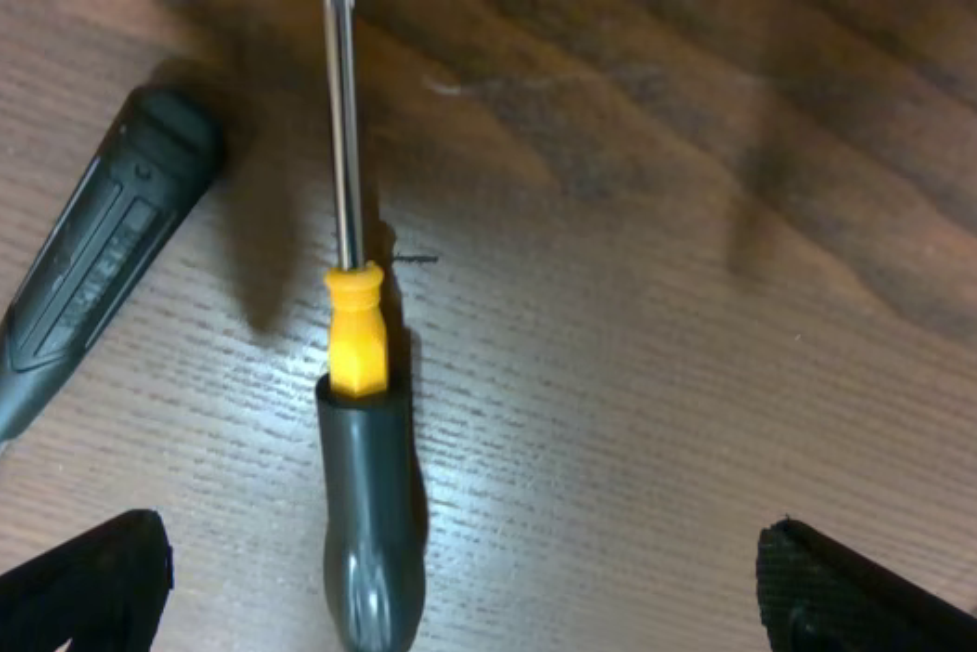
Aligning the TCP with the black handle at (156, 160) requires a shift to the left.
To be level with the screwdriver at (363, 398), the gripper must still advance 2.7 cm.
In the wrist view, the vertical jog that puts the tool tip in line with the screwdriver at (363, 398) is 1.1 cm up.
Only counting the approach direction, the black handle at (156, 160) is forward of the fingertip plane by 3.1 cm.
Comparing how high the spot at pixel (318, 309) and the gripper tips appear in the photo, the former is higher.
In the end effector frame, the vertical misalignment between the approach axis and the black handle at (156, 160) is 5.4 cm up.
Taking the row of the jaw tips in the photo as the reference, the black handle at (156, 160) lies above it.
